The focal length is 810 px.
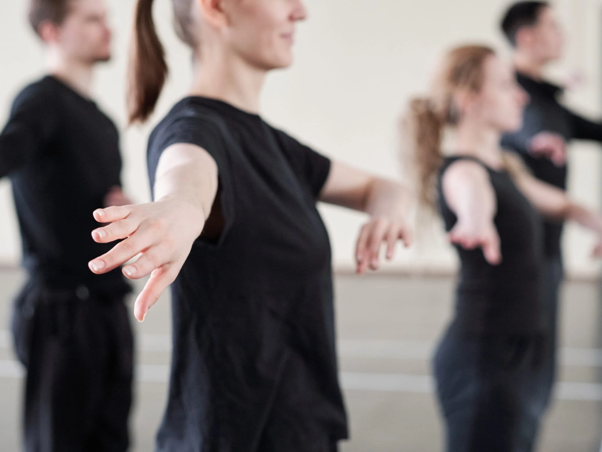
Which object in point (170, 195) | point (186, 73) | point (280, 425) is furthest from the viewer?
point (186, 73)

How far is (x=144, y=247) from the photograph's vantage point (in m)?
0.77

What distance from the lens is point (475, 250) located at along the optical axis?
7.42 ft

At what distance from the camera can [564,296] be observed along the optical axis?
7238mm

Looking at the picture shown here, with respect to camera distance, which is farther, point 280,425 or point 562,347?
point 562,347

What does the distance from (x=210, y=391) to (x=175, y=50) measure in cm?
77

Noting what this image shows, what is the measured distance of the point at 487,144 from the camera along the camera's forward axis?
94.6 inches

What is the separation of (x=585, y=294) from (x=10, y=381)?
16.8 feet

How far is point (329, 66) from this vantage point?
856cm

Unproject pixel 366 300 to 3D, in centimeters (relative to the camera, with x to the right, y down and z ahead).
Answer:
(59, 66, 719)

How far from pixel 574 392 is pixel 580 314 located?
94.3 inches

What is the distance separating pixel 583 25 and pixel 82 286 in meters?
6.93

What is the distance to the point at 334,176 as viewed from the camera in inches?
56.8

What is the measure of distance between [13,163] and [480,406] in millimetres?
1361

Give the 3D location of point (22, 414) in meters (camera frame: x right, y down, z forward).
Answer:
(-0.79, 0.53, 2.28)

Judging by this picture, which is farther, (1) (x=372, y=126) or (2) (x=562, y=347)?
(1) (x=372, y=126)

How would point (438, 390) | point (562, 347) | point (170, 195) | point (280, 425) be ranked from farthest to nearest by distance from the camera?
1. point (562, 347)
2. point (438, 390)
3. point (280, 425)
4. point (170, 195)

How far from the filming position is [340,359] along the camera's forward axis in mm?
5059

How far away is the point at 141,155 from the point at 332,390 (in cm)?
775

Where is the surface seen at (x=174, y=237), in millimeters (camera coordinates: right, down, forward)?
(-129, 12, 819)

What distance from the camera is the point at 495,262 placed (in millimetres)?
2190

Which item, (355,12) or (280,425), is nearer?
(280,425)

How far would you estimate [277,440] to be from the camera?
125 centimetres
